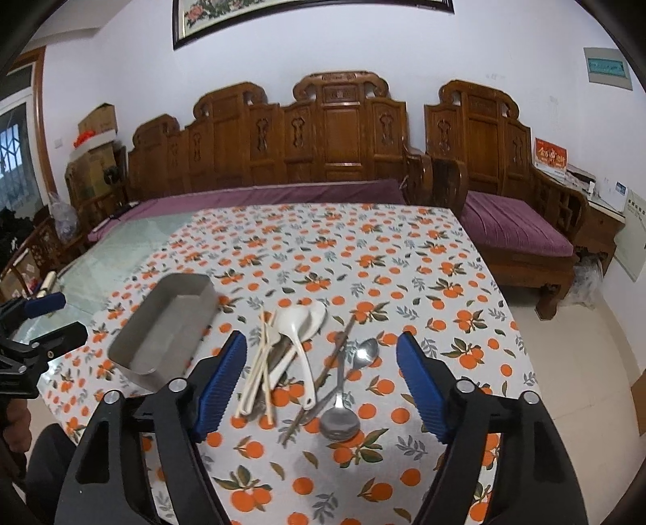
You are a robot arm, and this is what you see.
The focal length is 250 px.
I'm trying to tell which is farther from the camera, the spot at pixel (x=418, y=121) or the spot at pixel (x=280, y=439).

The spot at pixel (x=418, y=121).

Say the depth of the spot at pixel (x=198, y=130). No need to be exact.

About 1310 mm.

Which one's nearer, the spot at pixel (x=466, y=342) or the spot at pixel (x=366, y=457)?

The spot at pixel (x=366, y=457).

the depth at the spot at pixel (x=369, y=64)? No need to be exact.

About 987 mm.

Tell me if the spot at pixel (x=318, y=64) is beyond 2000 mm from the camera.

No.

